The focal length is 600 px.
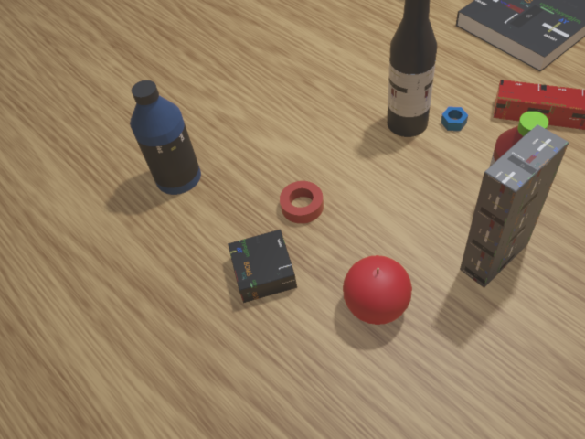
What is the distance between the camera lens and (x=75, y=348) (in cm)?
70.7

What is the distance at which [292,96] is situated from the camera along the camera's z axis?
36.39 inches

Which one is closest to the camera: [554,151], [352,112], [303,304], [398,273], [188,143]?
[554,151]

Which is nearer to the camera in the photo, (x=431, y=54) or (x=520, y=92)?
(x=431, y=54)

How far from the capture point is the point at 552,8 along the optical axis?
0.946 m

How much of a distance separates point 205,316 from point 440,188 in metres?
0.349

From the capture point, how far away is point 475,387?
63.2 centimetres

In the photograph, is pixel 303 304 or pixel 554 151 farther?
pixel 303 304

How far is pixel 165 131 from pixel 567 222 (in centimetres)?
51.5

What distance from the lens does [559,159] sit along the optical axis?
594 mm

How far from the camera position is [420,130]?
846 millimetres

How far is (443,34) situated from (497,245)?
1.598 feet

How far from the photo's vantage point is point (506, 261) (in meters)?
0.699

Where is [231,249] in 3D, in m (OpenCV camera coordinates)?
(-0.074, 0.036, 0.729)

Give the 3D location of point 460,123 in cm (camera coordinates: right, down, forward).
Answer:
(23.8, -13.5, 83.7)

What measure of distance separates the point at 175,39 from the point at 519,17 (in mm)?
573

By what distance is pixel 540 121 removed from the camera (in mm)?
650
